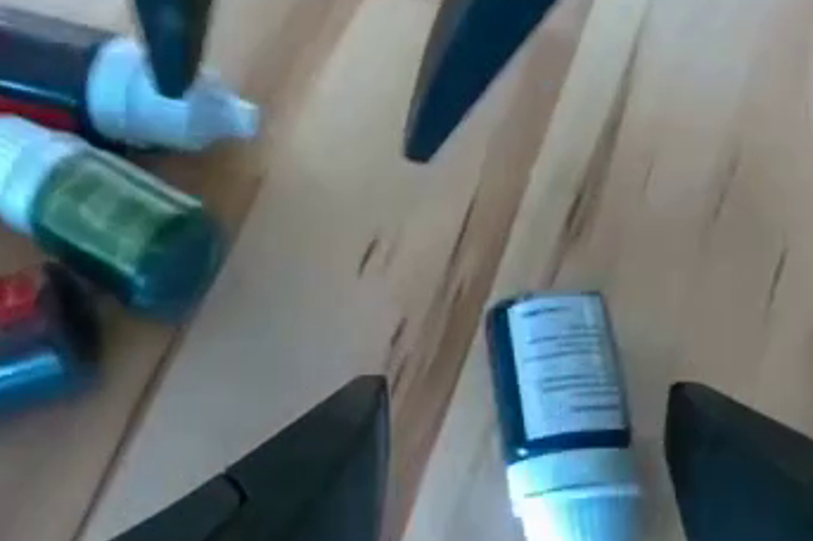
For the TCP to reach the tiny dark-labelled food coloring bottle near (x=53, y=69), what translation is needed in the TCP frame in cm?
8.0 centimeters to the left, 4.6 centimeters up and 3.5 centimeters forward from the fingertips.
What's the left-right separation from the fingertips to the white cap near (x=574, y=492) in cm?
That's 0.4 centimeters to the right.
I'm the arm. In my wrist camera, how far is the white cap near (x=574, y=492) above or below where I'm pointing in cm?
Offset is 0.5 centimeters down.
